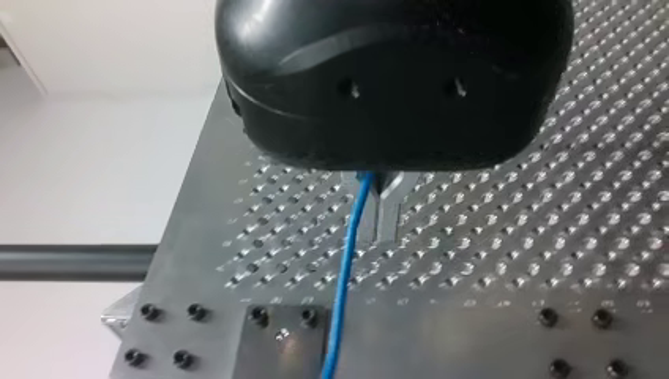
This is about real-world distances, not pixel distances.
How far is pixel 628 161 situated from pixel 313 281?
9.68 inches

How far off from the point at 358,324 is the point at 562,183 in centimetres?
18.0

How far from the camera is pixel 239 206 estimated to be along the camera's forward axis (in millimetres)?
360

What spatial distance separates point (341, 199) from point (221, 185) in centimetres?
9.6

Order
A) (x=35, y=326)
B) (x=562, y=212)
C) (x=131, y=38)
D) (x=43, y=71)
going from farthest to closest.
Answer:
(x=43, y=71) > (x=131, y=38) > (x=35, y=326) > (x=562, y=212)

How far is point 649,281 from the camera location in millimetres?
291

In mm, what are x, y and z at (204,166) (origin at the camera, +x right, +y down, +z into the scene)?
(-109, -27, 391)

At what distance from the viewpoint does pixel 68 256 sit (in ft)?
1.244

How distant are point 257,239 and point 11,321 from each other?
1.108m

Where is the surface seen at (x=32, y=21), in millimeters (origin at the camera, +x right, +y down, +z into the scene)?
(-915, -534, 1433)

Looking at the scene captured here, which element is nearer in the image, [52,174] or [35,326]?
[35,326]

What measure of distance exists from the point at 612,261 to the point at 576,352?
7.0 centimetres

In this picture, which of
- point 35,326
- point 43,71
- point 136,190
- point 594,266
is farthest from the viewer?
point 43,71

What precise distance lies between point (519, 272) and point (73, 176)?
1429mm

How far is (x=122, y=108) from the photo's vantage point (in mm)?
1600

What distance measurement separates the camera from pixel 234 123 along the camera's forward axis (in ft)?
1.390

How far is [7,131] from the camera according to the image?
1.576 m

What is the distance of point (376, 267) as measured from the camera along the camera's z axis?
1.034 feet

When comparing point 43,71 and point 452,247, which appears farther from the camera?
point 43,71

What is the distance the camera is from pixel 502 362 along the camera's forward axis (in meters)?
0.267

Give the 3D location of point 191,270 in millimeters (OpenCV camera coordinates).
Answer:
(-99, 48, 325)

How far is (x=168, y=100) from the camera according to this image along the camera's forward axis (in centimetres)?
160.3

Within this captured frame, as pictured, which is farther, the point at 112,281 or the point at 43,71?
the point at 43,71
